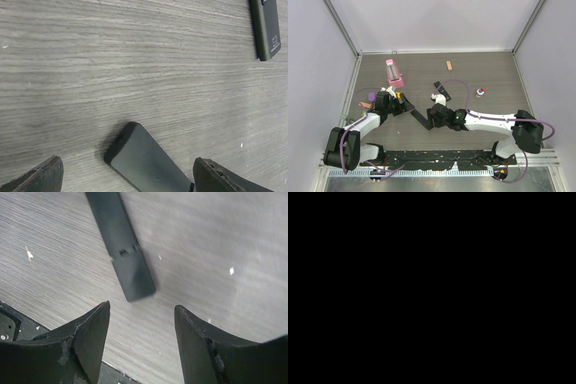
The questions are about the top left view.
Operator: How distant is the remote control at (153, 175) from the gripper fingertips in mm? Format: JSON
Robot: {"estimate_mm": 58}
